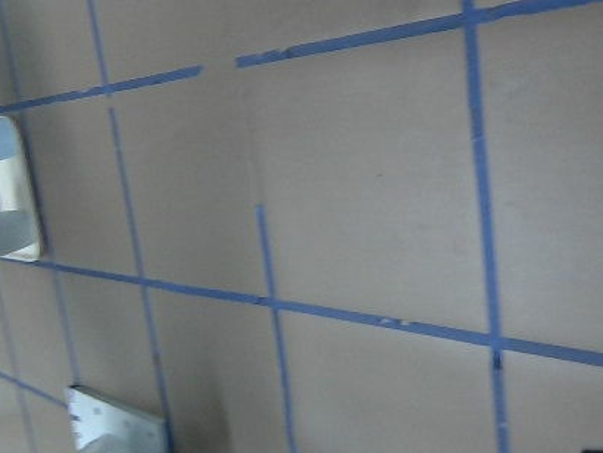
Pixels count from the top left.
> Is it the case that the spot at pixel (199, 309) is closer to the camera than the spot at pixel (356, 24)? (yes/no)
no
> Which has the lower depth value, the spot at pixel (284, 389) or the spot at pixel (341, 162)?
the spot at pixel (341, 162)
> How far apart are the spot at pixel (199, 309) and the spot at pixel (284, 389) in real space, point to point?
5.5 inches
